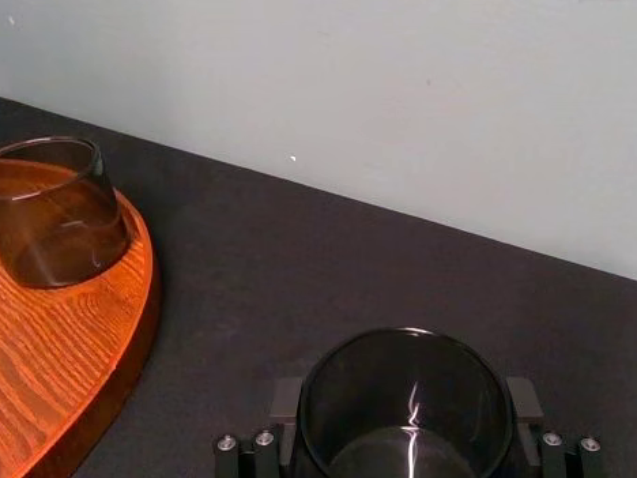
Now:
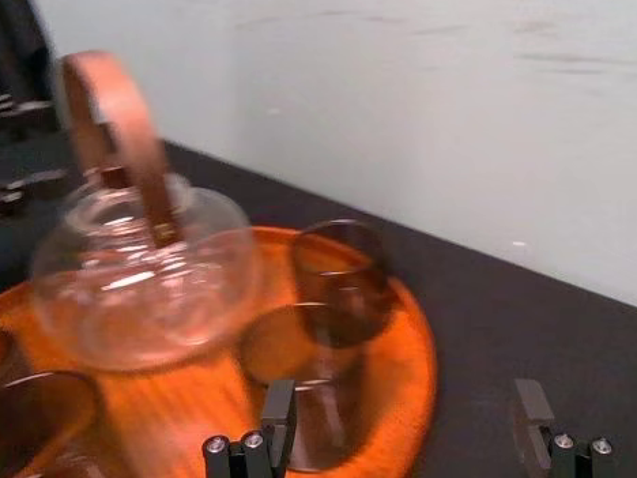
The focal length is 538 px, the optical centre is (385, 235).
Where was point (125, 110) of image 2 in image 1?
out of view
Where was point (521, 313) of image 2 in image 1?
[284, 233]
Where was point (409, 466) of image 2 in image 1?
[102, 419]
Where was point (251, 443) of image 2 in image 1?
on the gripper
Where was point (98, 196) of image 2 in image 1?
out of view
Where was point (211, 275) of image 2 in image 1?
out of view
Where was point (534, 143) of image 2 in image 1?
[288, 39]
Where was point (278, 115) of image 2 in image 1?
[14, 24]
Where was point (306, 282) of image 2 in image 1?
out of view
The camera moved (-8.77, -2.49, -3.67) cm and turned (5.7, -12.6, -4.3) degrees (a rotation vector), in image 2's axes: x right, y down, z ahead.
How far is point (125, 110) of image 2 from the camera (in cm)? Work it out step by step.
Match in image 1: out of view, so can't triangulate
Estimated depth ≈ 28.5 cm
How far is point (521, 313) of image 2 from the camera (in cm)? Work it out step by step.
Match in image 1: (284, 233)
Lens distortion: small
With the camera's turn undone = (284, 233) rotated by (-5.7, 12.6, 4.3) degrees = (402, 283)
Parallax in x = 402 - 521 = -119 px
Pixels from centre = 402 - 385 = 17 px
Depth = (focal length · move right - pixels from centre · move ahead) / parallax = (538 · (-8.77) - 17 · (-3.67)) / (-119) = (-4718.26 - (-62.39)) / (-119) = -4655.87 / (-119) = 39.1 cm
